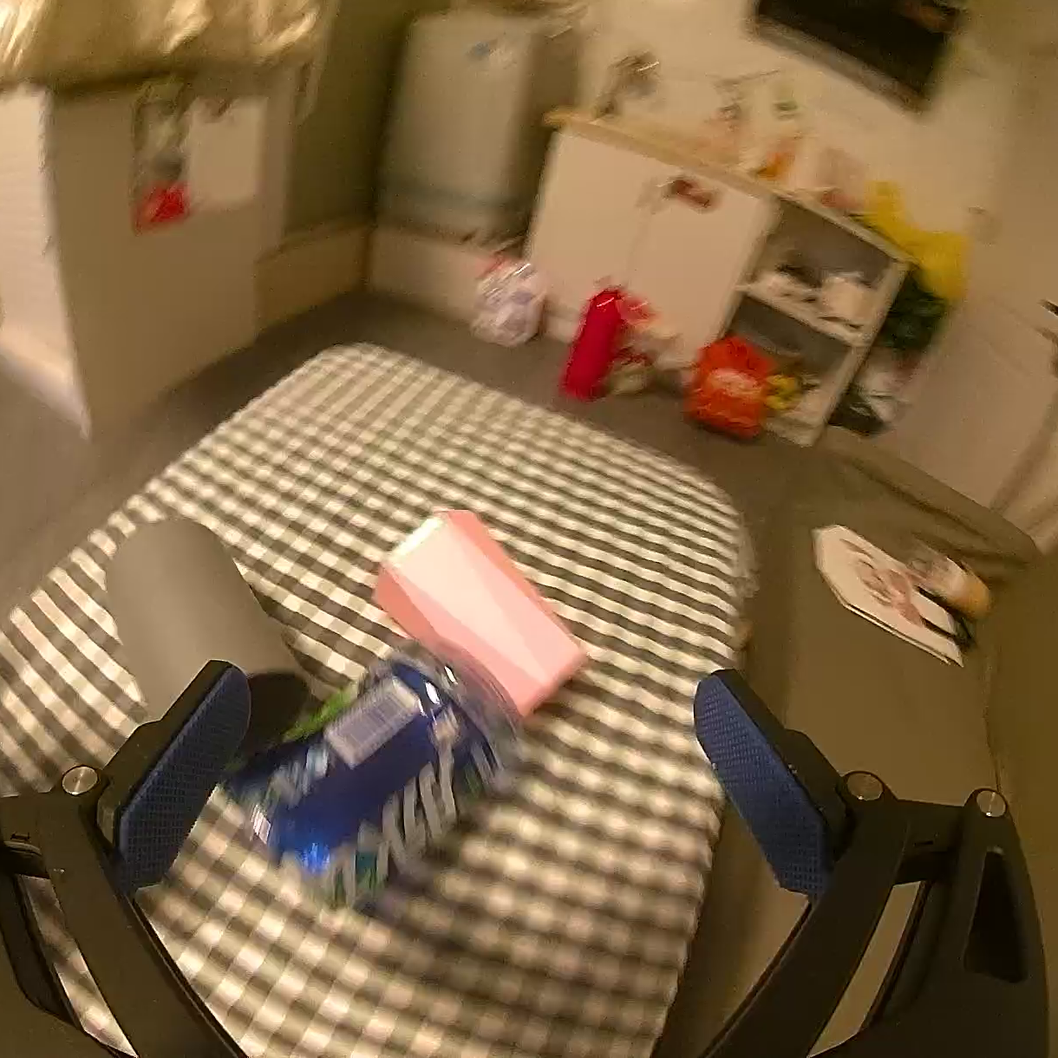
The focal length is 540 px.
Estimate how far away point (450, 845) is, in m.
0.205
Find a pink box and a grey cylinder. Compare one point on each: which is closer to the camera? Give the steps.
Pink box: pixel (448, 586), depth ≈ 23.9 cm
Grey cylinder: pixel (183, 610), depth ≈ 19.1 cm
Comparison: 19.1 < 23.9
Closer: grey cylinder
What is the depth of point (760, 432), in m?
1.681
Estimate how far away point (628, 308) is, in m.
1.333
